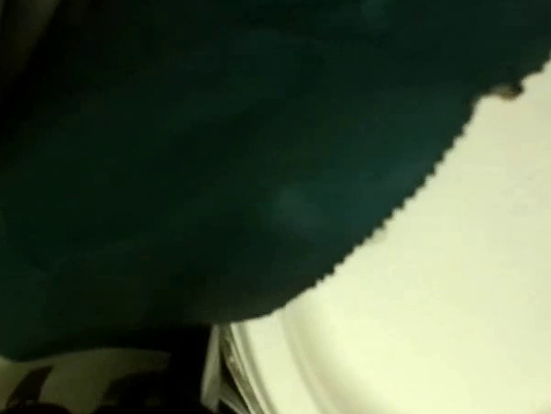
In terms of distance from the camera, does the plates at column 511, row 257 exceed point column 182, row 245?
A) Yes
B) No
A
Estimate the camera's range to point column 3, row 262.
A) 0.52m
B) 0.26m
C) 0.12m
C
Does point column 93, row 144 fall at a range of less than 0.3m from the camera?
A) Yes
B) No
A
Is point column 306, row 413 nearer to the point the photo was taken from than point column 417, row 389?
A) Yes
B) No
A
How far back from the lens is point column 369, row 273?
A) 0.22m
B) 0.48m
A
